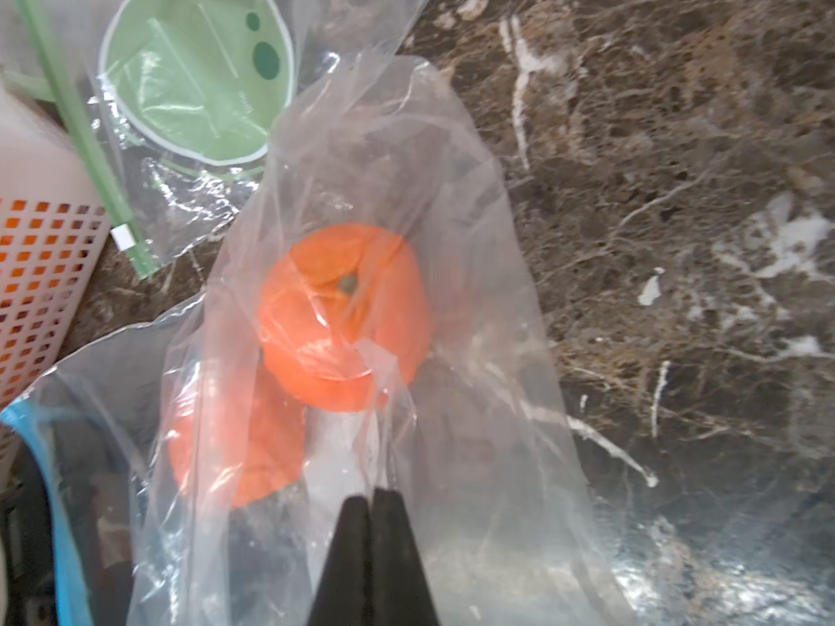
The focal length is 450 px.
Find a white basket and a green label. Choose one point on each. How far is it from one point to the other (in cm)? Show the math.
White basket: at (25, 238), depth: about 26.3 cm
Green label: at (196, 57), depth: about 23.7 cm
Difference in the image plane: about 14.0 cm
Depth difference = 26.3 - 23.7 = 2.6 cm
Total distance = sqrt(difference in the image plane^2 + depth difference^2) = sqrt(14.0^2 + 2.6^2) = 14.2 cm
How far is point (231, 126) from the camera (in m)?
0.25
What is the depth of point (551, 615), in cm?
18.3
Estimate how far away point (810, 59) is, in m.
0.16
